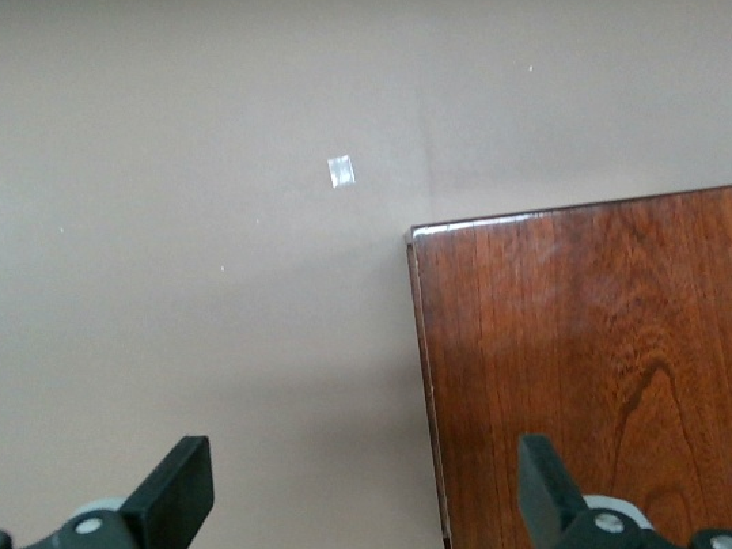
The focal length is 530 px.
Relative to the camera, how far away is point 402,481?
0.58 meters

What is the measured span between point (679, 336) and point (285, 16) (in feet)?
1.59

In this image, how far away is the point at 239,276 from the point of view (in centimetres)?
57.4

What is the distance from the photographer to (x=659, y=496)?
363mm

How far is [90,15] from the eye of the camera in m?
0.57

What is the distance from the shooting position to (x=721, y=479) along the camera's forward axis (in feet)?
1.19

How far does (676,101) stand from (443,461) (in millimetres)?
457

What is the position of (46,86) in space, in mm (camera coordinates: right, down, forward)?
(-348, -205, 574)

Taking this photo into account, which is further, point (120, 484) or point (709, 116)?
point (120, 484)

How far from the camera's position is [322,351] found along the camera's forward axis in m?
0.57

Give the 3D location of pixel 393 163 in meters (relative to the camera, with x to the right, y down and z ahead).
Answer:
(0.029, -0.119, 0.564)

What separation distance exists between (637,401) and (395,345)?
10.36 inches

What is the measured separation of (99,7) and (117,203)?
0.21 metres

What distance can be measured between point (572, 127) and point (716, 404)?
0.32 m

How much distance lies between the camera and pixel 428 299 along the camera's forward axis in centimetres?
36.1

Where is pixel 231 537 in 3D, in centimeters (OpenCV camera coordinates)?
(-15.0, 29.3, 58.7)

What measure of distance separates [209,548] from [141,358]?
0.742 ft

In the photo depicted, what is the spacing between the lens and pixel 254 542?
58.6cm

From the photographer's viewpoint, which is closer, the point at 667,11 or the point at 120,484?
the point at 667,11

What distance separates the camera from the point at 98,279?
0.58m
